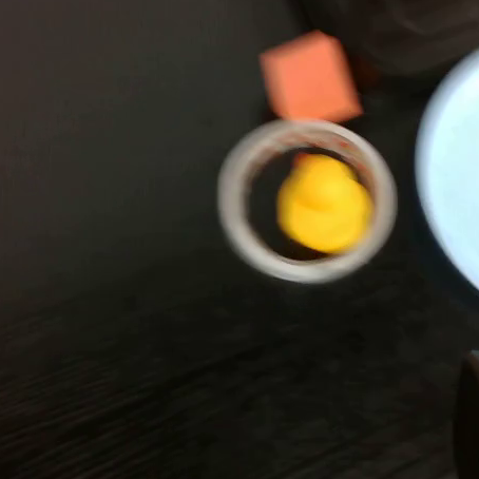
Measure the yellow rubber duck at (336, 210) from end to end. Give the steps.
Real size ≈ 5.8 cm
Endpoints: (282, 183), (367, 226)
Size in pixels = √((367 - 282)² + (226 - 183)²) = 95 px
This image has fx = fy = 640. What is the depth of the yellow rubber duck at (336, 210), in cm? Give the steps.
Distance = focal length · real size / size in pixels = 640 · 5.8 / 95 = 39.1 cm
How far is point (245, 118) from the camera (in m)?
0.402
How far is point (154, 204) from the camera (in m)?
0.381
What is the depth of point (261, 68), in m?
0.414
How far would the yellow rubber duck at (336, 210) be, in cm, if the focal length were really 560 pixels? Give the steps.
Distance = focal length · real size / size in pixels = 560 · 5.8 / 95 = 34.2 cm
